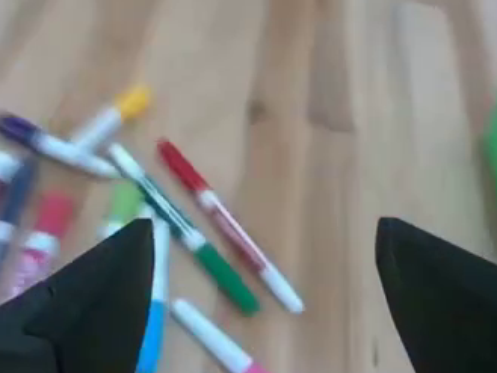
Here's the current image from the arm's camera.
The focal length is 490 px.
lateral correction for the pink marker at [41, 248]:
left
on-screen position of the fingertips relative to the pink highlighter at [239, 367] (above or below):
above
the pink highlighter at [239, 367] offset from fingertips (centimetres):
0.1 to the left / 13.5 down / 9.9 forward
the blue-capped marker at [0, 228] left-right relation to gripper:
left
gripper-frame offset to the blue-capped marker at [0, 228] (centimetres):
13.4 to the left / 8.2 down / 14.6 forward
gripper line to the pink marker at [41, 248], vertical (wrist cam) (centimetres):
8.8 down
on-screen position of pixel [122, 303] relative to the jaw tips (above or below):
below
